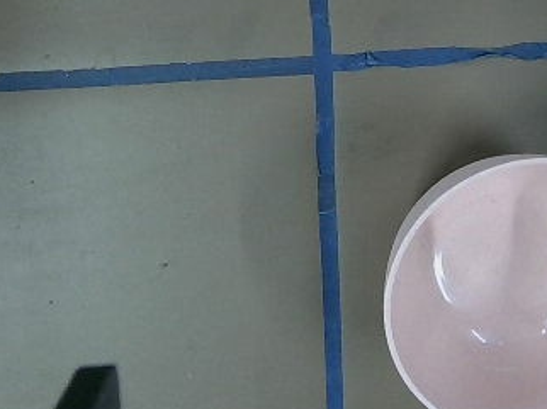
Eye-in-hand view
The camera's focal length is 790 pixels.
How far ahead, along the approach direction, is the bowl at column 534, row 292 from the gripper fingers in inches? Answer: Still 11.3 inches.
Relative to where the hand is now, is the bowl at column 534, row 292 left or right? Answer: Right for the bowl at column 534, row 292.
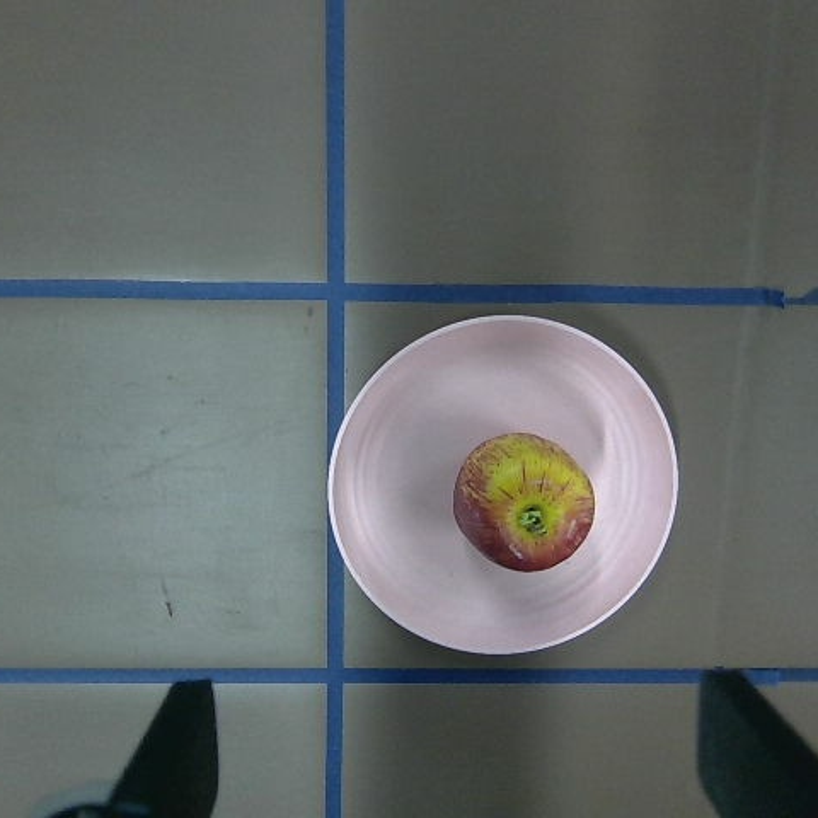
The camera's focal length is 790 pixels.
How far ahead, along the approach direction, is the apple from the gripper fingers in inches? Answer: Still 9.3 inches.
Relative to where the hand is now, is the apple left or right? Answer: Right for the apple.
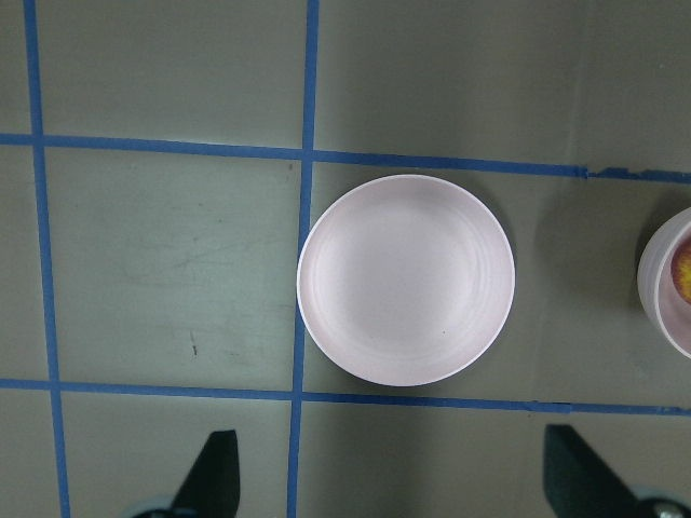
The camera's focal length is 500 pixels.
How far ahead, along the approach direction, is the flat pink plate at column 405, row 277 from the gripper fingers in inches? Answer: Still 12.5 inches.
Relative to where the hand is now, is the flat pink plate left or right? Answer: Right for the flat pink plate.
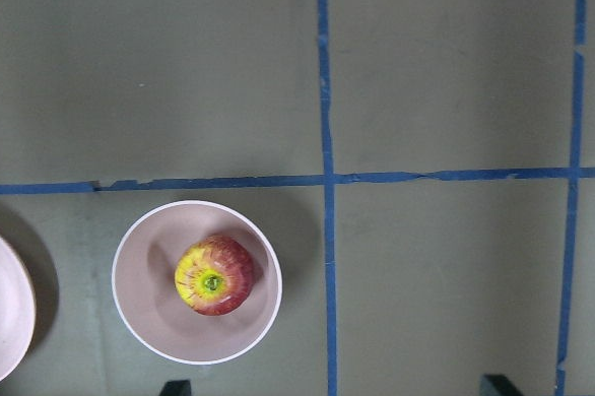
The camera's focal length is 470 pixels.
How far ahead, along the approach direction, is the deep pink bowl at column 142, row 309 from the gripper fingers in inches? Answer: Still 10.8 inches.
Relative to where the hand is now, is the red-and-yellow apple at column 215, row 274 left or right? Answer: Left for the red-and-yellow apple at column 215, row 274.
